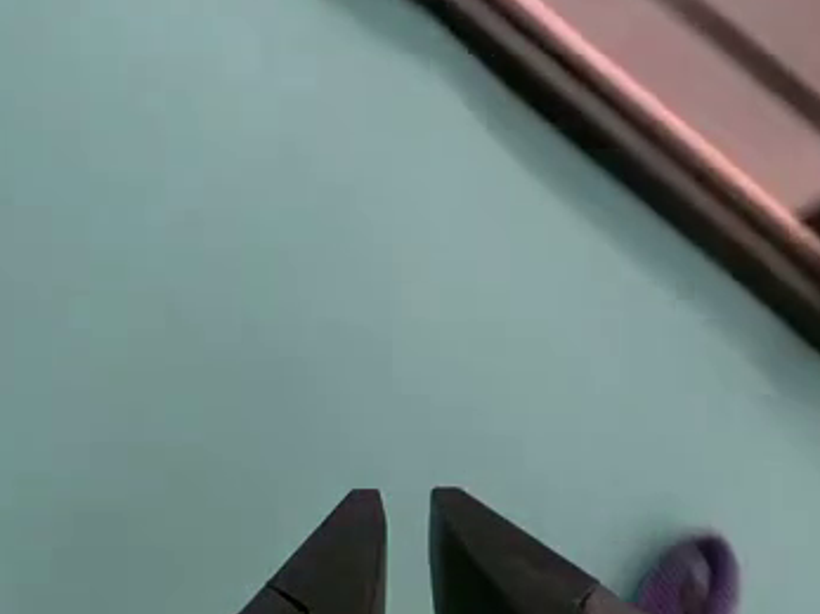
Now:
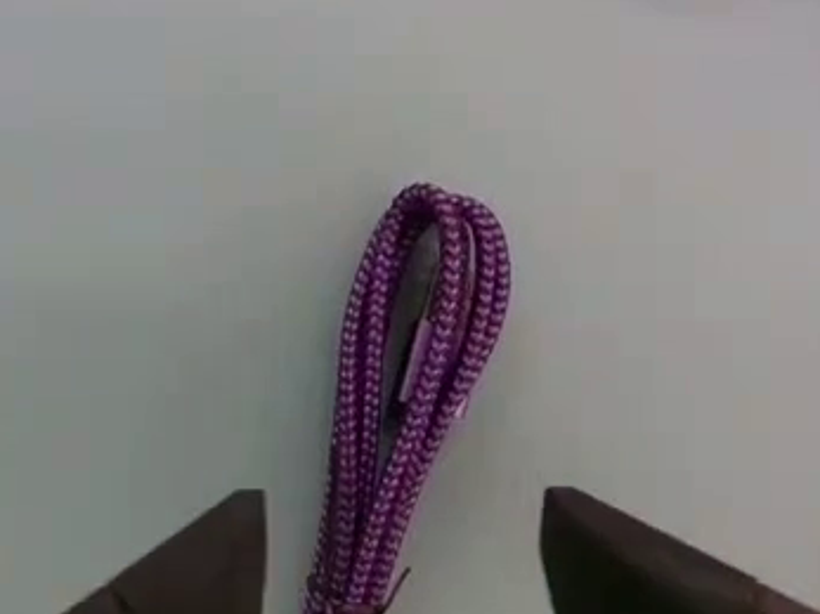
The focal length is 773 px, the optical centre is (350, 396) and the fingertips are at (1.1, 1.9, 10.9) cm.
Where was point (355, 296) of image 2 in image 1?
[664, 574]
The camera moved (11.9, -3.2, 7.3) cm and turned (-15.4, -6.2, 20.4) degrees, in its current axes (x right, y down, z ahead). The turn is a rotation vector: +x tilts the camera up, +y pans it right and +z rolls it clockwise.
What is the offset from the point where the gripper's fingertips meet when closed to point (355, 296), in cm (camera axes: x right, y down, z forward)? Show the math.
In image 1: (664, 574)
Lens distortion: small
Corrected for the turn = (664, 574) rotated by (15.4, 6.2, -20.4) degrees = (771, 230)
Disparity in x = 771 − 355 = 416 px
Pixels from centre = 771 − 350 = 421 px
Depth = (focal length × move right − pixels from centre × move ahead) / disparity = (773 × 11.9 − 421 × 7.3) / 416 = (9198.7 − 3073.3) / 416 = 6125.4 / 416 = 14.7 cm
Right of the camera = (x − centre x) × depth / focal length = (355 − 350) × 14.7 / 773 = 0.1 cm
Down from the camera = (y − centre y) × depth / focal length = (296 − 396) × 14.7 / 773 = -1.9 cm
From the fingertips = (right, down, depth) − fingertips = (0.1, -1.9, 14.7) − (1.1, 1.9, 10.9) = (-1.0, -3.8, 3.8) cm
Between the fingers? no
